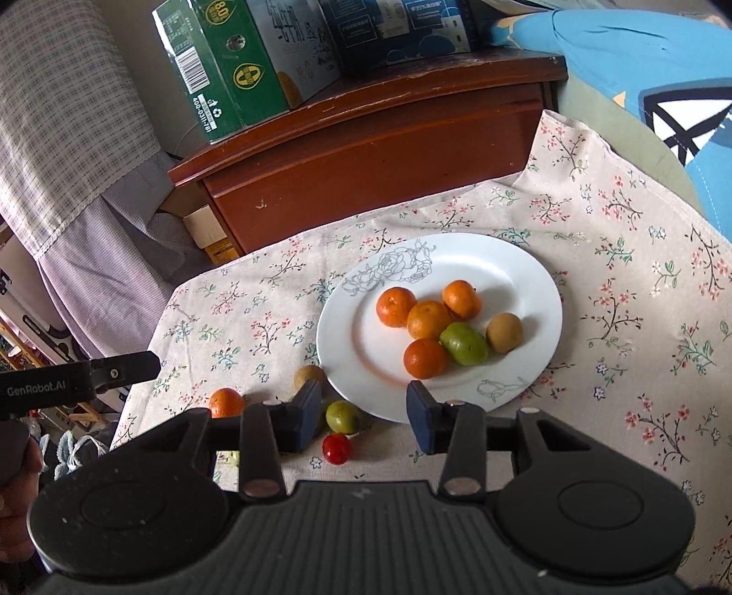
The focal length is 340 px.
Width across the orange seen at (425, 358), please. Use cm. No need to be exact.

3 cm.

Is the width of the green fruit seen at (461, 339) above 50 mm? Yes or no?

No.

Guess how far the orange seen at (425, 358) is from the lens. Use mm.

229 mm.

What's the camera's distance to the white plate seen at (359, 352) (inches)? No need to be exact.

11 in.

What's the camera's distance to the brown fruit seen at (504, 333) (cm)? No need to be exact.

22 cm.

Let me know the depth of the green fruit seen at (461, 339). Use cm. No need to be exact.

23 cm.

